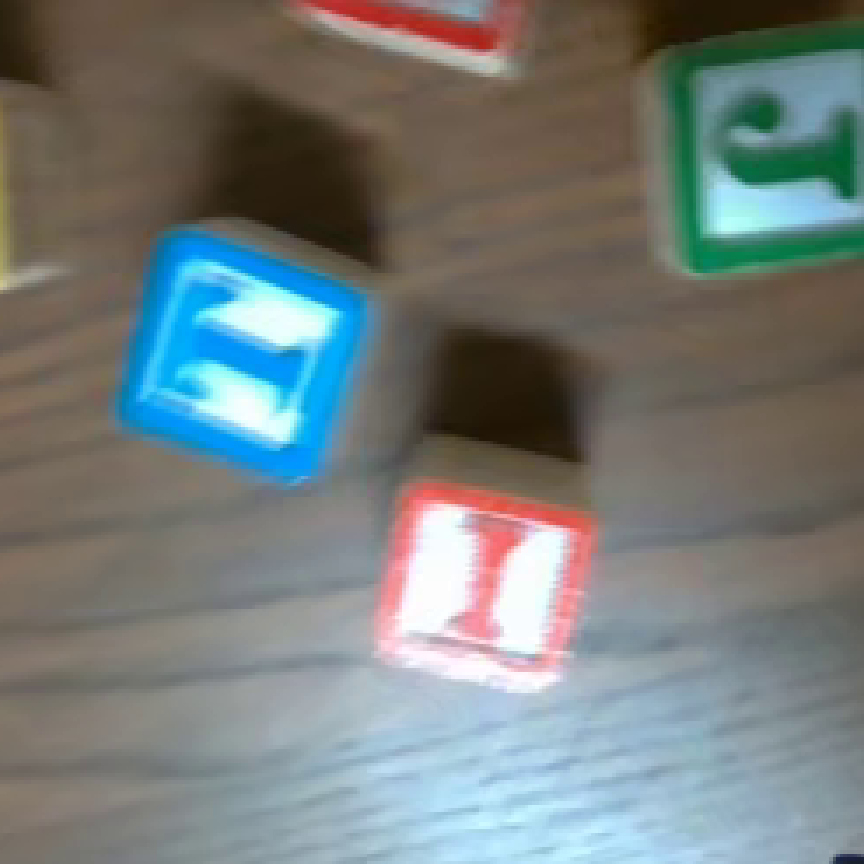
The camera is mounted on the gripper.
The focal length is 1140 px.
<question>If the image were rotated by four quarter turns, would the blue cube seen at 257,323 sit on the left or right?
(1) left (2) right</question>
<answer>1</answer>
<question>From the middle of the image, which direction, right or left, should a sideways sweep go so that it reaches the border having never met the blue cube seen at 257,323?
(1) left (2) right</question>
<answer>2</answer>
